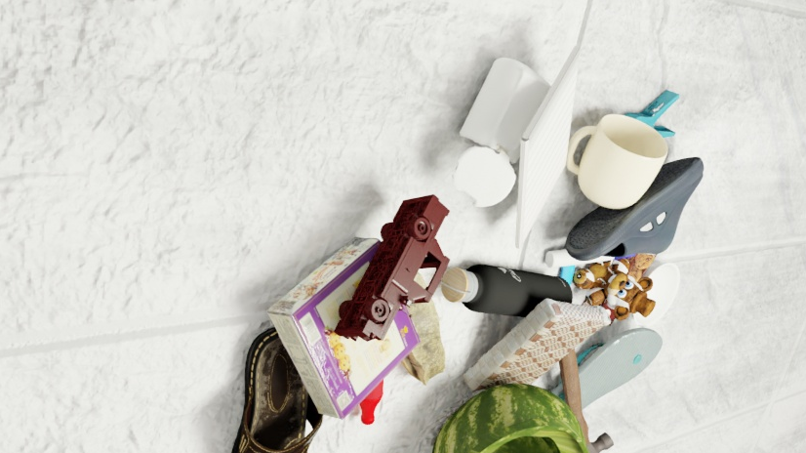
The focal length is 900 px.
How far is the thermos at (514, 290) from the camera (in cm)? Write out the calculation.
Edge pixels: (441, 282), (572, 301)
Actual span across the view ≈ 17.1 cm
Apparent span = √((572 − 441)² + (301 − 282)²) = 132 px
Depth = focal length × actual span / apparent span = 900 × 17.1 / 132 = 116.6 cm
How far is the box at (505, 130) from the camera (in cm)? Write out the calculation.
Edge pixels: (522, 62), (473, 202)
Actual span across the view ≈ 16.6 cm
Apparent span = √((522 − 473)² + (202 − 62)²) = 148 px
Depth = focal length × actual span / apparent span = 900 × 16.6 / 148 = 100.9 cm
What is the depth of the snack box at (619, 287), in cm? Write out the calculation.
Edge pixels: (573, 284), (653, 284)
Actual span across the view ≈ 12.0 cm
Apparent span = 653 − 573 = 80 px
Depth = focal length × actual span / apparent span = 900 × 12.0 / 80 = 135.0 cm
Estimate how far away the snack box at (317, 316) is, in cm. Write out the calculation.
Edge pixels: (316, 268), (378, 385)
Actual span across the view ≈ 14.4 cm
Apparent span = √((378 − 316)² + (385 − 268)²) = 132 px
Depth = focal length × actual span / apparent span = 900 × 14.4 / 132 = 98.2 cm
